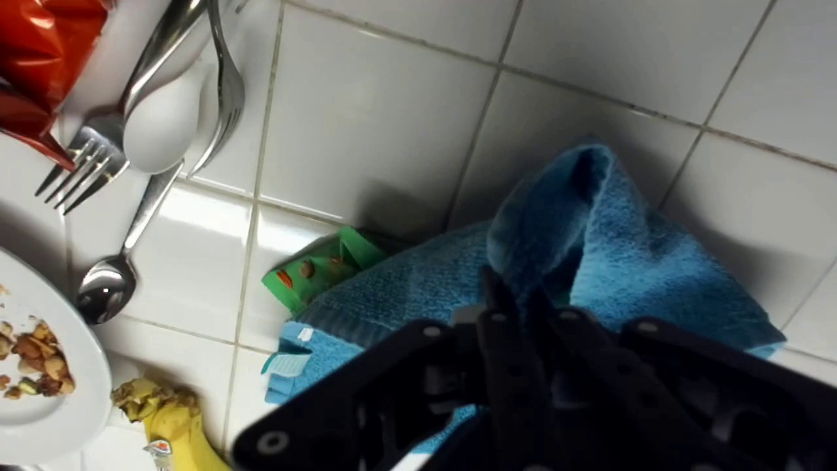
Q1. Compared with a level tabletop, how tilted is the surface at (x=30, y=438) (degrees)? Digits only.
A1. 11

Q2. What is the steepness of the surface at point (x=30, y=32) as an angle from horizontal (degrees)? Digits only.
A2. 13

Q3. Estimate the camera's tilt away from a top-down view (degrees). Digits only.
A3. 26

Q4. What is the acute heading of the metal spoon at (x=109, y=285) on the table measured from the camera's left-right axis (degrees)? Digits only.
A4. 50

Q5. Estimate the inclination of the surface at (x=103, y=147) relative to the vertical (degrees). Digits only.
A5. 84

